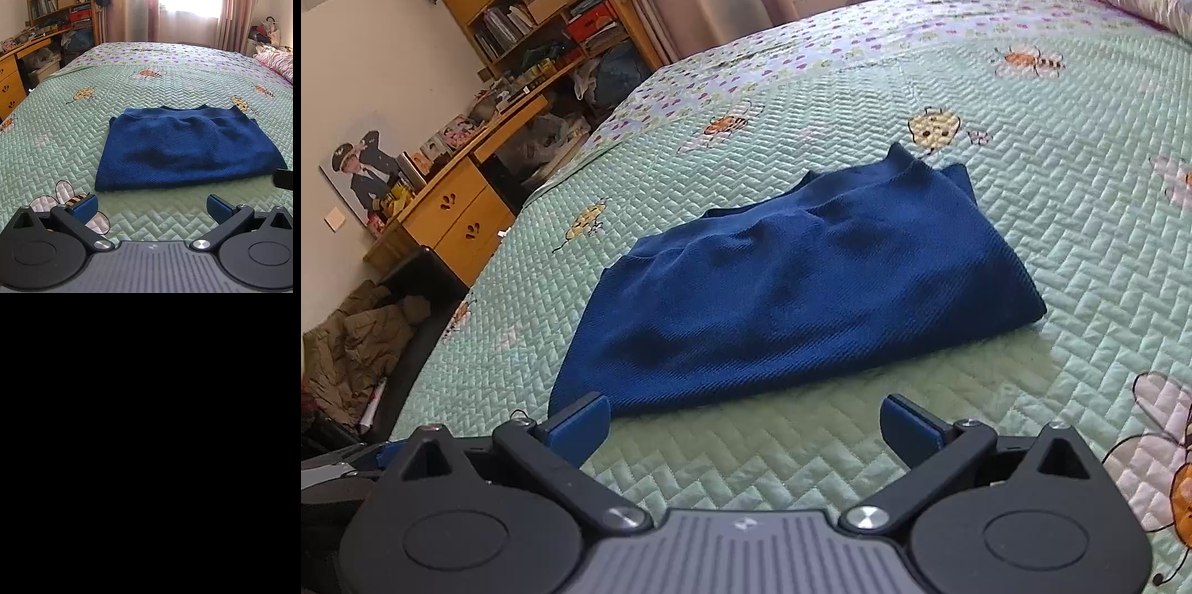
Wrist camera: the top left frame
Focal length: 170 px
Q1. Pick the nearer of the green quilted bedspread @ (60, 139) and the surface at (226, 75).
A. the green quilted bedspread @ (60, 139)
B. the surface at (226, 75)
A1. A.

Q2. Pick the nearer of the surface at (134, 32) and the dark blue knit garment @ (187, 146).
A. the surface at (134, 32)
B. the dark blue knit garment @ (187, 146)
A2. B.

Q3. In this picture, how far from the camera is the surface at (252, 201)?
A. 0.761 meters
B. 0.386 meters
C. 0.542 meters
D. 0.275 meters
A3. D.

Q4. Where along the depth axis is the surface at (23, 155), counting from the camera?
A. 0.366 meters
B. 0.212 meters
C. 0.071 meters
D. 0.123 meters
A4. A.

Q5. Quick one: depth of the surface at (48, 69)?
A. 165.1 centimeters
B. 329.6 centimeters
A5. A.

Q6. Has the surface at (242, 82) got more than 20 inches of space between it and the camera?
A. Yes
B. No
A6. A.

